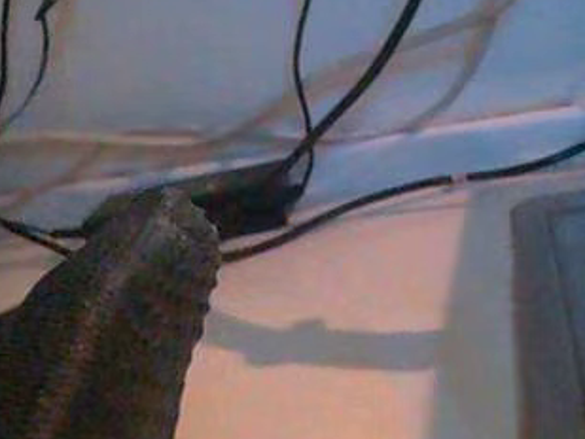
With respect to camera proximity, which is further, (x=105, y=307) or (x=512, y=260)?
(x=512, y=260)

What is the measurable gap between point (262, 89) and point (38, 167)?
0.186 meters

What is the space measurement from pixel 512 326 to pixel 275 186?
0.217m

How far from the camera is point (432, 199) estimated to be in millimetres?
488

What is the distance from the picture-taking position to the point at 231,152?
53.9cm

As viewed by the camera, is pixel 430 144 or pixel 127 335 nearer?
pixel 127 335

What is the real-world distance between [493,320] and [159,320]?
273 mm

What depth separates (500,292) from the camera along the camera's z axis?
0.361 metres

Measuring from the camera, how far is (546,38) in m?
0.472

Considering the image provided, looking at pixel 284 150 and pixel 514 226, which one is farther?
pixel 284 150

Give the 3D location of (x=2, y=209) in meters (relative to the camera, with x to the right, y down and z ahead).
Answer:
(-0.216, -0.008, 0.602)

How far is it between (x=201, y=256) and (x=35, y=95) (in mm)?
507

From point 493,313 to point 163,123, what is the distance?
0.293 m

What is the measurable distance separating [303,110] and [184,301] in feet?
1.386

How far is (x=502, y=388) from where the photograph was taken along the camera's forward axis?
289 millimetres

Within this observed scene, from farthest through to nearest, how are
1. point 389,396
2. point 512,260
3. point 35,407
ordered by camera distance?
point 512,260, point 389,396, point 35,407

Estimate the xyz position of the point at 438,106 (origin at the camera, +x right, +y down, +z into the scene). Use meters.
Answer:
(0.099, -0.076, 0.509)

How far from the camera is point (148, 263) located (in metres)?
0.088

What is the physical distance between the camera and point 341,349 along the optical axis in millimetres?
348

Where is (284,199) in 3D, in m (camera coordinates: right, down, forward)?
(-0.004, -0.013, 0.510)

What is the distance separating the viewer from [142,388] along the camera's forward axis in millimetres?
83

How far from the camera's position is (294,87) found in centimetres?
50.9

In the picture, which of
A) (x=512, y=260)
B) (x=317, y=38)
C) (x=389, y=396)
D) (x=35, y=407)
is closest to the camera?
(x=35, y=407)
